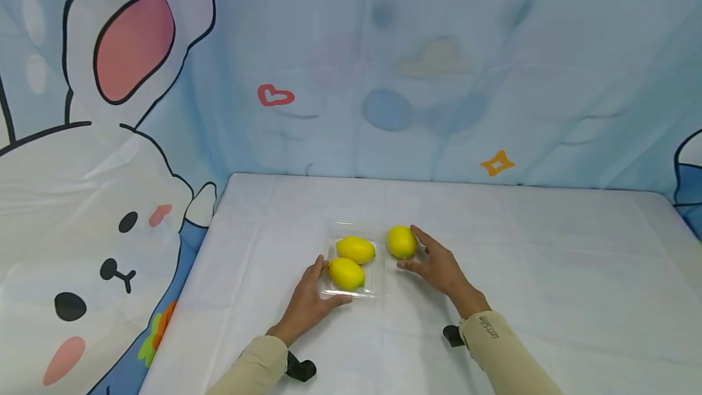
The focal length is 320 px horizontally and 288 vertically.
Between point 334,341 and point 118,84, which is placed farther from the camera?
point 334,341

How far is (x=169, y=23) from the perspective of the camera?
1.502 feet

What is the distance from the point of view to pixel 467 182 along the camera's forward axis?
2.709 ft

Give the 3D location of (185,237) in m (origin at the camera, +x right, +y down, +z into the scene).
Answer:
(-0.341, 0.092, 0.622)

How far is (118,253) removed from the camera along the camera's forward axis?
436 millimetres

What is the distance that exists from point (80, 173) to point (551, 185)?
92.9 centimetres

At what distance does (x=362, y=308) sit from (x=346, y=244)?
0.444ft

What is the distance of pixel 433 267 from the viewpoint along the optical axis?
1.894 feet

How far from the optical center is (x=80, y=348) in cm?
33.2

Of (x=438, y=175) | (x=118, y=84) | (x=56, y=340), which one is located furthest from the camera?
(x=438, y=175)

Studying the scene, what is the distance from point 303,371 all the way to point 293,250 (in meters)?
0.271

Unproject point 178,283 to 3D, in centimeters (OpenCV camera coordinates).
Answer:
(-33.5, 18.6, 58.1)

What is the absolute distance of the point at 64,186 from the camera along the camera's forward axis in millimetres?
330

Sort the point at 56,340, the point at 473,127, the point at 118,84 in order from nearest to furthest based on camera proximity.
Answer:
the point at 56,340
the point at 118,84
the point at 473,127

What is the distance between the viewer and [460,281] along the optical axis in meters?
0.554

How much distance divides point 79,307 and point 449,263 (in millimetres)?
548

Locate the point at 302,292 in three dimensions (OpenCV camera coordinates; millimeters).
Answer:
(-82, 178, 537)

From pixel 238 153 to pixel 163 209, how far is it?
0.269 metres

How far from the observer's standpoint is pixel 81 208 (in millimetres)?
352

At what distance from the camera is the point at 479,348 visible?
0.456m

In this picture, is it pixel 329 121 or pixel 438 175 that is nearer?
pixel 329 121

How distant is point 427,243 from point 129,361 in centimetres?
54.5

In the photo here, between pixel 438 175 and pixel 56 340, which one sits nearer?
pixel 56 340
